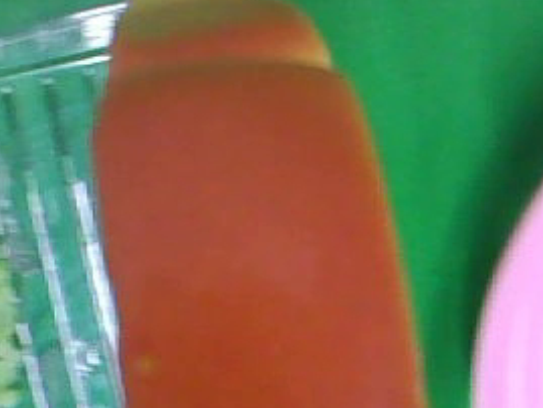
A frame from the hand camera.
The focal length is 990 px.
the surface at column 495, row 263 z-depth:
27.5 centimetres
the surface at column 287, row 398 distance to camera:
6.2 centimetres
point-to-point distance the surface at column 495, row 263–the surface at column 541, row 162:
3.0 centimetres
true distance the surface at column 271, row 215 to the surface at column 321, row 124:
0.9 centimetres
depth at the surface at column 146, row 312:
6.3 centimetres
